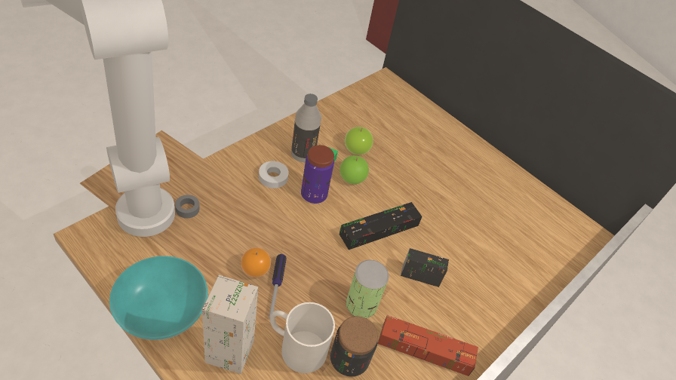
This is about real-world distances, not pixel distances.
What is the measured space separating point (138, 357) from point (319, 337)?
3.449ft

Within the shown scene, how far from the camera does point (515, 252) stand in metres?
1.376

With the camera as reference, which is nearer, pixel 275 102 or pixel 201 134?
pixel 201 134

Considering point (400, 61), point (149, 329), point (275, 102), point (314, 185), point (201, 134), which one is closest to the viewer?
point (149, 329)

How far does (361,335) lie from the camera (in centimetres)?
106.4

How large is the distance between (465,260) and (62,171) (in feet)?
5.906

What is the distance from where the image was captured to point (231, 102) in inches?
111.89

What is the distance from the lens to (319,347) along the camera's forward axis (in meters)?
1.040

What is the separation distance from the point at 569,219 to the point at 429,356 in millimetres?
572

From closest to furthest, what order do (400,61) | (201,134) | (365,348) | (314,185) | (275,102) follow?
(365,348)
(314,185)
(400,61)
(201,134)
(275,102)

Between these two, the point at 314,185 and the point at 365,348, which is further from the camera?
the point at 314,185

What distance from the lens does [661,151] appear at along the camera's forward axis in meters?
1.273

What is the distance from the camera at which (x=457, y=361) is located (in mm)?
1129

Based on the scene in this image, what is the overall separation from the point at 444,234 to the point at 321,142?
1.306 feet

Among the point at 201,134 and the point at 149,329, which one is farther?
the point at 201,134

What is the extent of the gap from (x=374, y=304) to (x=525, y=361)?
1.233 metres

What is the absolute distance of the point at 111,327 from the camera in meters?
2.014

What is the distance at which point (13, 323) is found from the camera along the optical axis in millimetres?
1975

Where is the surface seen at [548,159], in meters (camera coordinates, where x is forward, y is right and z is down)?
(1.497, 0.535, -0.078)

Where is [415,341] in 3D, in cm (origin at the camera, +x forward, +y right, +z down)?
(114.4, 15.0, 29.3)

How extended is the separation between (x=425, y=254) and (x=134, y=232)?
0.615 meters

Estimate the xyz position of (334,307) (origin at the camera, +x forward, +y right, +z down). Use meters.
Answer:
(1.211, -0.007, 0.242)

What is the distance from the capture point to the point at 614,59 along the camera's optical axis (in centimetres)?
126.3
